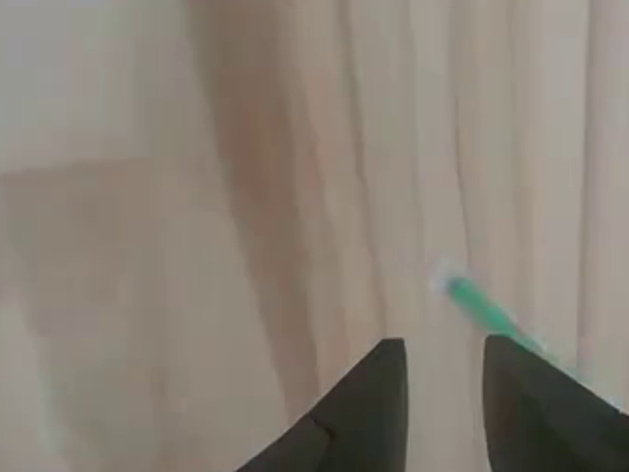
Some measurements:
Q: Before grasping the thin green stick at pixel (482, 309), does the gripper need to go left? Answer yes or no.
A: no
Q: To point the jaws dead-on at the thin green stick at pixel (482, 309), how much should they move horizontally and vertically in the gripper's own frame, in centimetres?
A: 2.5 cm to the right and 5.1 cm down
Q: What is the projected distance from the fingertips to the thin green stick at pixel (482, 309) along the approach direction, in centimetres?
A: ~12.9 cm
